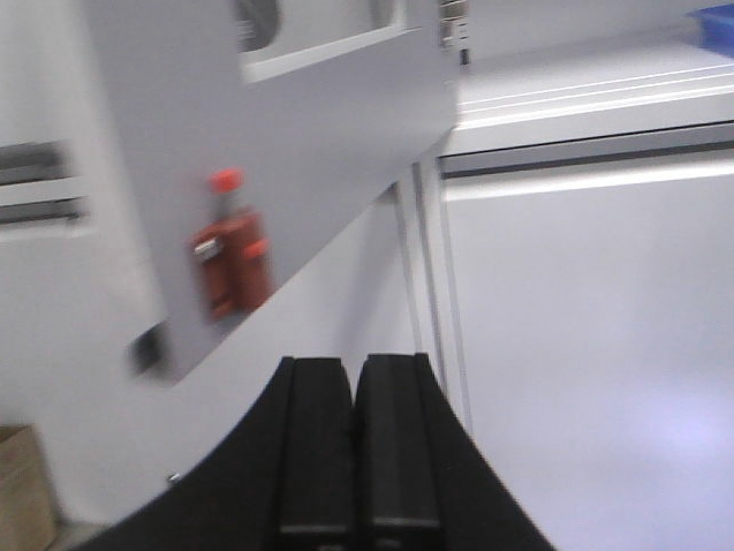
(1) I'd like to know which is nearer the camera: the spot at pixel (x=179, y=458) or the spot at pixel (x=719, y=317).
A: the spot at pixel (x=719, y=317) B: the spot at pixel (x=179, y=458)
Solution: A
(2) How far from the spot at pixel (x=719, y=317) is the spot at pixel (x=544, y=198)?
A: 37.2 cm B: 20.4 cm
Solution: B
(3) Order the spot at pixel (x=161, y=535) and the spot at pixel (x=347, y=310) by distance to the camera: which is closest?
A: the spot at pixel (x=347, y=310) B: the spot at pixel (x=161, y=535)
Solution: B
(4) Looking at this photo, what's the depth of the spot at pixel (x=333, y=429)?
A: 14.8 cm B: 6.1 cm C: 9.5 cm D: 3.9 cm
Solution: C
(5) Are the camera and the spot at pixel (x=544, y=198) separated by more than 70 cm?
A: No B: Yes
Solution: A
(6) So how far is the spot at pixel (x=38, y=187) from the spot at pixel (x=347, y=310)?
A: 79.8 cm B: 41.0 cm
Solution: B
